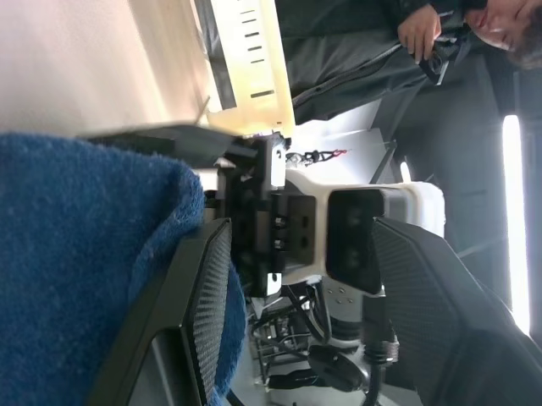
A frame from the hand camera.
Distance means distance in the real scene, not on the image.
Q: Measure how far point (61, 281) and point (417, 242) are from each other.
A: 3.2 inches
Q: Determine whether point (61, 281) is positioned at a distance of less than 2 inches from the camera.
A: No
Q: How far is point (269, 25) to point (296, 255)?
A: 7.8 inches
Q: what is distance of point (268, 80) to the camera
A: 11.3 inches
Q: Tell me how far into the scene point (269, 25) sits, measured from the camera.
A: 10.3 inches
